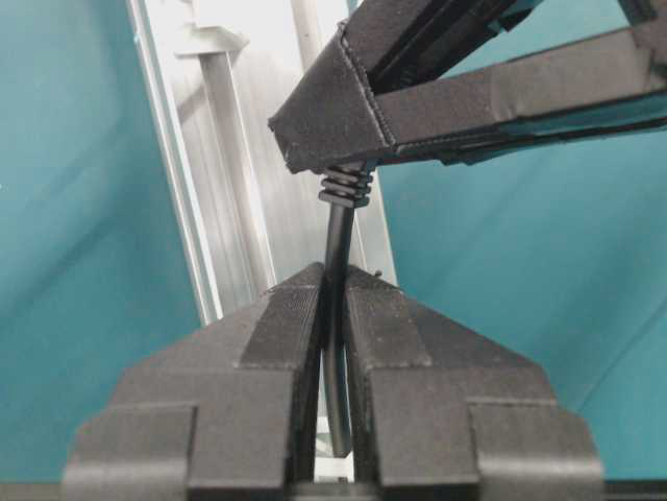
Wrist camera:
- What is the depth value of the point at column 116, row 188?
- approx. 20.8 centimetres
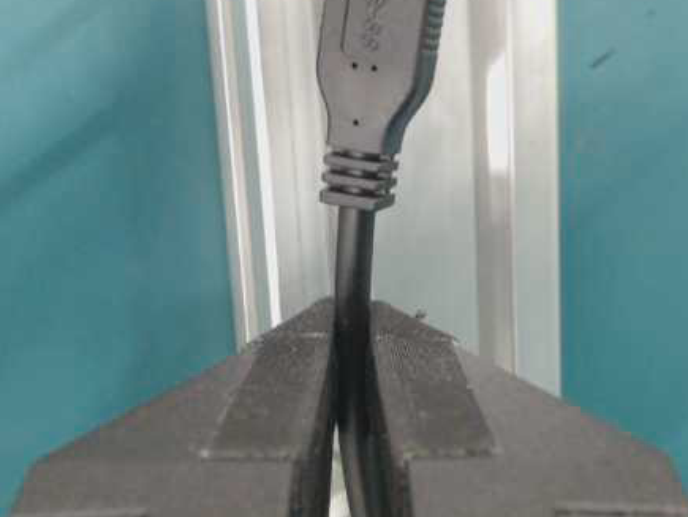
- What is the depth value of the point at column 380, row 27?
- approx. 14.6 centimetres
